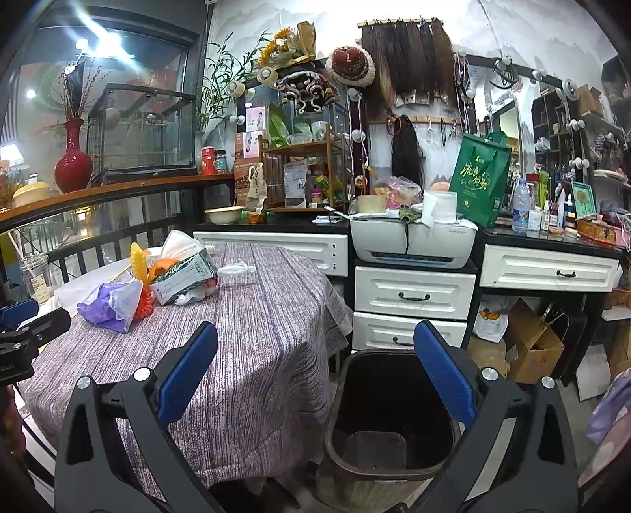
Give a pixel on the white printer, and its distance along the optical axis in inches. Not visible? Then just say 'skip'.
(x=410, y=245), 28.0 inches
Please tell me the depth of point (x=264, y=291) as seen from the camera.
16.8 inches.
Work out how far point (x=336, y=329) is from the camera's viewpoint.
17.0 inches.
